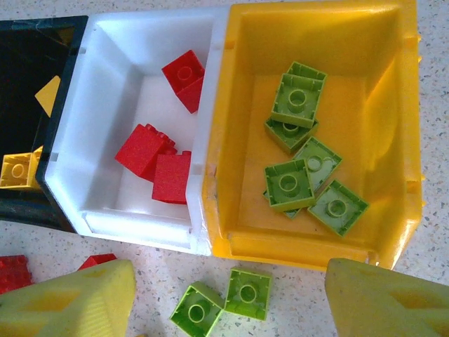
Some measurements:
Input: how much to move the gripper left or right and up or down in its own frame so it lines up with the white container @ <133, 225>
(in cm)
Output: 7.4 centimeters left, 6.0 centimeters down.
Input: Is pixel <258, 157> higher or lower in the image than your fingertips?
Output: Higher.
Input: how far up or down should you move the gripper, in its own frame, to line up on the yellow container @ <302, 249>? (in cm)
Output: 5.6 centimeters down.
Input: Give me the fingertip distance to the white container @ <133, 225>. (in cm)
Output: 14.2 centimeters.
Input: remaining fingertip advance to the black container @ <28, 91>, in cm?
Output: 23.2 centimeters.
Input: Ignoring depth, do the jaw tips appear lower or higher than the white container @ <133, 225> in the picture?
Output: Lower.
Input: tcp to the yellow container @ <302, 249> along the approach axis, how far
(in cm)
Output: 7.3 centimeters.
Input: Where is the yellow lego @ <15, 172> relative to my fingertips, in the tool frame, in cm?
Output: 19.9 centimeters left, 4.1 centimeters down, 15.9 centimeters forward.
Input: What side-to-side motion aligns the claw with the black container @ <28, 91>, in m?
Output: 0.215 meters left.
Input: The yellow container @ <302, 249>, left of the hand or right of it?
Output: Right.
